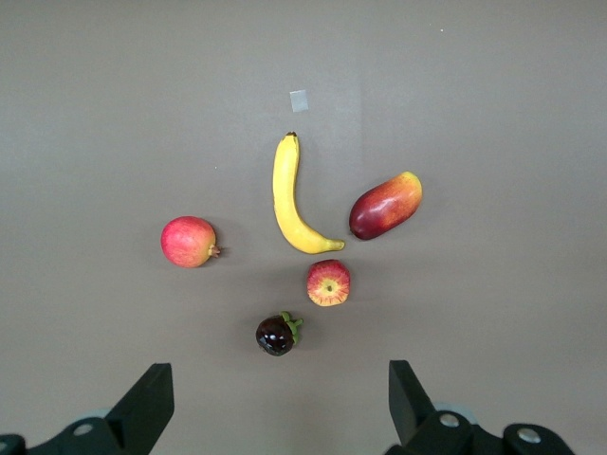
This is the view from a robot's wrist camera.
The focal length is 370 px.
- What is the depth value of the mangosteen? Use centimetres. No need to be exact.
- 55 centimetres
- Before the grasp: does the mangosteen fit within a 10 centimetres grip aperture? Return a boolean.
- True
